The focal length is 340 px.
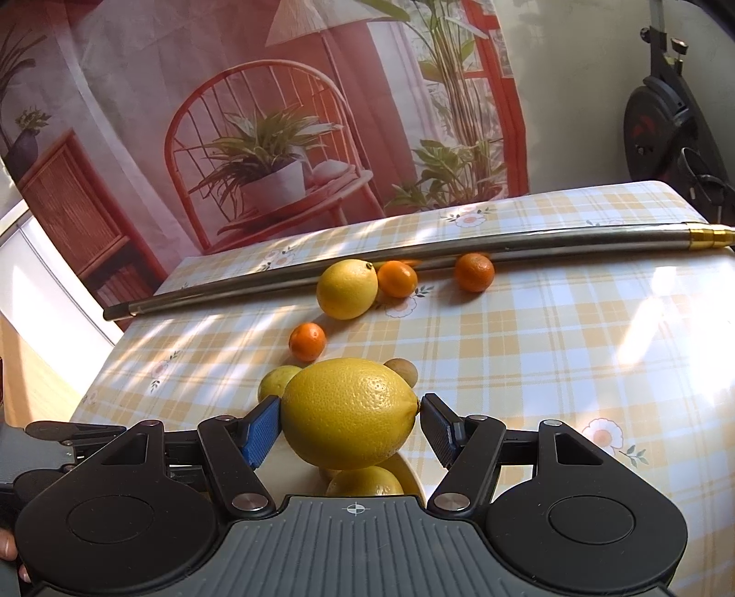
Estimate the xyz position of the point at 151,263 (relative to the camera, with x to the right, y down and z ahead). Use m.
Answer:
(-0.452, -0.130, 0.676)

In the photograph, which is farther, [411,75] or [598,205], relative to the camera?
[411,75]

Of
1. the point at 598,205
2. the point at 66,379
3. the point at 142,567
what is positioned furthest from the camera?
the point at 66,379

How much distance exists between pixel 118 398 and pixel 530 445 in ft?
1.610

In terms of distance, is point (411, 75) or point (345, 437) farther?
point (411, 75)

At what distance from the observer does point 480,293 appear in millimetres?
302

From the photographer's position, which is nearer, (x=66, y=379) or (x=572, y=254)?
(x=572, y=254)

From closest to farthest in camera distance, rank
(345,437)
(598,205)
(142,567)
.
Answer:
(142,567) → (345,437) → (598,205)

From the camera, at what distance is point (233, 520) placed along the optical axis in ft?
0.169

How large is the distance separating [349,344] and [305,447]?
199 millimetres

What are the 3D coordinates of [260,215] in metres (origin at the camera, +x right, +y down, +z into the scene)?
(-0.202, -0.233, 0.715)

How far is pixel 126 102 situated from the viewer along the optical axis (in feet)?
1.524

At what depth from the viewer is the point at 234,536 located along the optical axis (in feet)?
0.150

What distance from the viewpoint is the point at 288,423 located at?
0.402ft

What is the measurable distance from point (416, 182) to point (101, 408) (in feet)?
2.682

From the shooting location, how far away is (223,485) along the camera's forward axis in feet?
0.200

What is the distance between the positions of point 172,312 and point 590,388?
1.822ft

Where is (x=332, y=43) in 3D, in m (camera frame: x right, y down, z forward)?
(-0.040, -0.572, 0.537)

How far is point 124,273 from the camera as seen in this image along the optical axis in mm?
657

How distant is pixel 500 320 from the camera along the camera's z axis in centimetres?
27.2

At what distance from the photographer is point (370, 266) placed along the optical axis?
0.311 meters

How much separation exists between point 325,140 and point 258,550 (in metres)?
0.755

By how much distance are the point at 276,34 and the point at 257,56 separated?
0.062 meters
